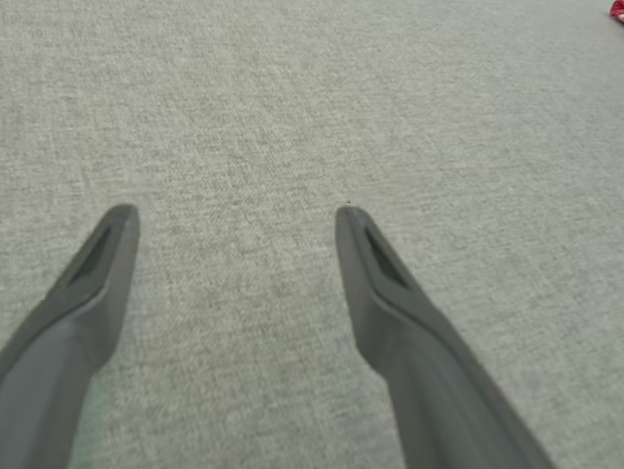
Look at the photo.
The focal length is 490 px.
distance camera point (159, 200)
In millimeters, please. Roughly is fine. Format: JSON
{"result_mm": 117}
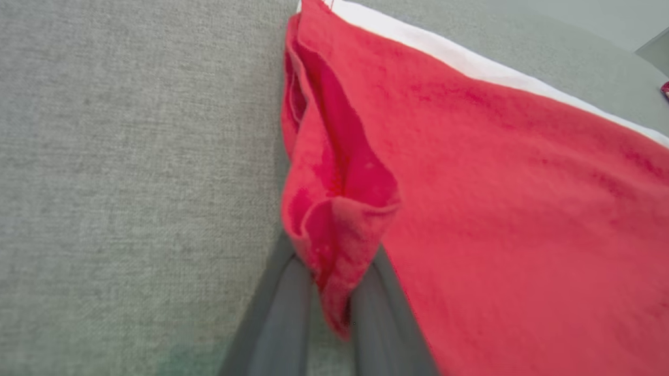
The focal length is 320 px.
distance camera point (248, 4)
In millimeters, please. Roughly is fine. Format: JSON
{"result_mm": 154}
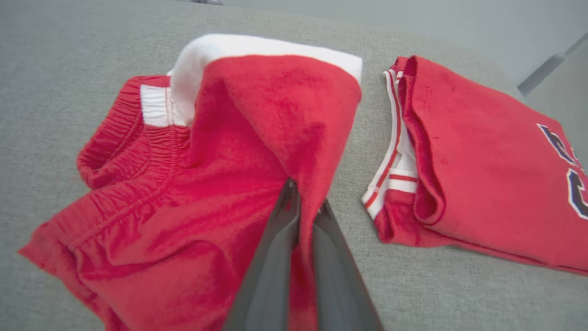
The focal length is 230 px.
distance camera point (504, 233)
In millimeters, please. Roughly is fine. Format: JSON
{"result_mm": 139}
